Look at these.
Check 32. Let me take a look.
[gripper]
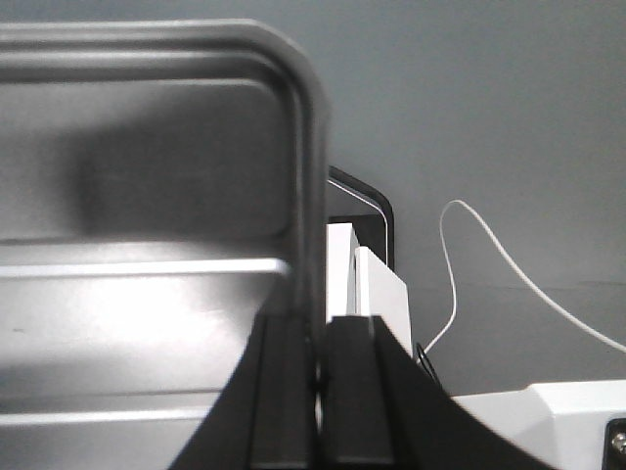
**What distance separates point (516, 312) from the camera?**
1176 millimetres

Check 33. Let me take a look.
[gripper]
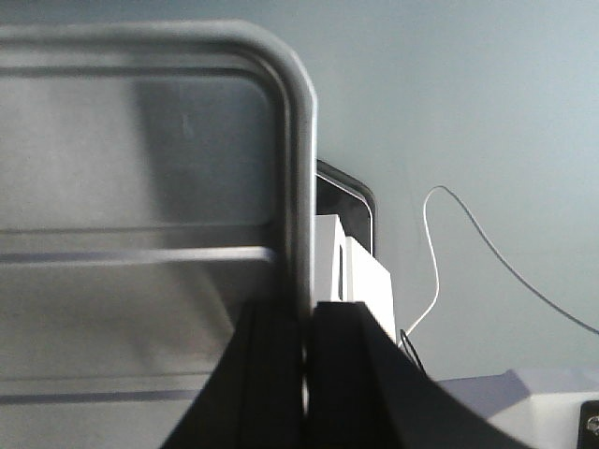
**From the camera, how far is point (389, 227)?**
1059 millimetres

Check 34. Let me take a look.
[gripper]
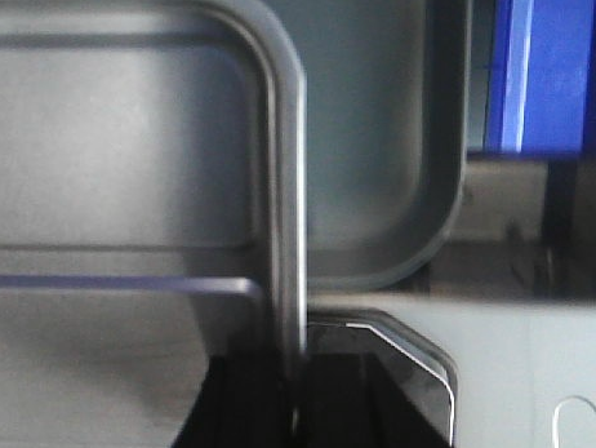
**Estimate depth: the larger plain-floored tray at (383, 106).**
213 millimetres

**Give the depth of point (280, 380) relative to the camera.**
105 millimetres

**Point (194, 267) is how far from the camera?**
124 millimetres

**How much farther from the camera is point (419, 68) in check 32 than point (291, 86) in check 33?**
812 millimetres

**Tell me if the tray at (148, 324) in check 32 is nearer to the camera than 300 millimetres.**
Yes

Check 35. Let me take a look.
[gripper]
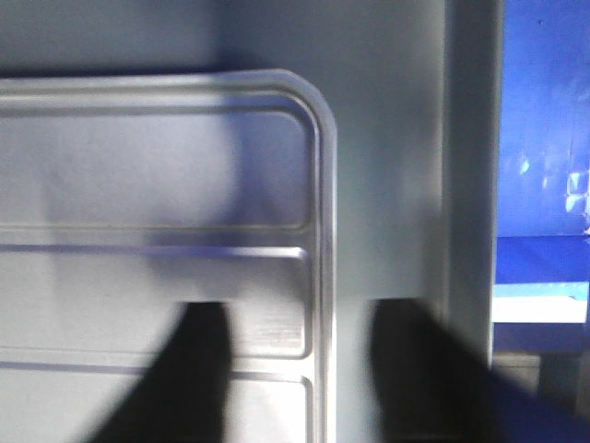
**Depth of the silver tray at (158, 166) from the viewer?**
128 millimetres

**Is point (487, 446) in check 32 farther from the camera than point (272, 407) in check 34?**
No

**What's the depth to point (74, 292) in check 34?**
131 millimetres

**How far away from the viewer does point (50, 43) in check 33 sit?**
96 millimetres

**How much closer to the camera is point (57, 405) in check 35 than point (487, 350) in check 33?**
1012 millimetres

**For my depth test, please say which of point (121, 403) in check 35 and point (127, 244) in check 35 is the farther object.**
Point (127, 244) in check 35

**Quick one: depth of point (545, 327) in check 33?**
1144 millimetres

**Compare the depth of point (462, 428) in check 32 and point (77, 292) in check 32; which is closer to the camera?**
Point (462, 428) in check 32

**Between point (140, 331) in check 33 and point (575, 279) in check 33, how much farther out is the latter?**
1001 millimetres

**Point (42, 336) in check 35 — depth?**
145 millimetres

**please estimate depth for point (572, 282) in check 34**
208 millimetres

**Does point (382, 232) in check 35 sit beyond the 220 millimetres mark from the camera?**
No

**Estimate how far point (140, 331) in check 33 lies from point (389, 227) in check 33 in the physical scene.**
996 millimetres

